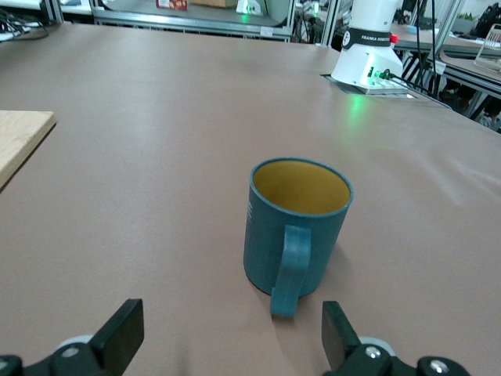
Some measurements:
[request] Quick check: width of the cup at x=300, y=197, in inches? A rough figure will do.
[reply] 3 in
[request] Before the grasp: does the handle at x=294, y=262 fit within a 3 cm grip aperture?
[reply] Yes
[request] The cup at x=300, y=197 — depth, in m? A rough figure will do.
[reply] 0.27 m
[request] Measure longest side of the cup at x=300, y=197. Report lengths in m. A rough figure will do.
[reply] 0.13 m
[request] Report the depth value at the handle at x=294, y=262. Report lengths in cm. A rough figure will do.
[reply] 20 cm
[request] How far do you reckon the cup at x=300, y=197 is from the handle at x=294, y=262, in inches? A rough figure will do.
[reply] 3 in
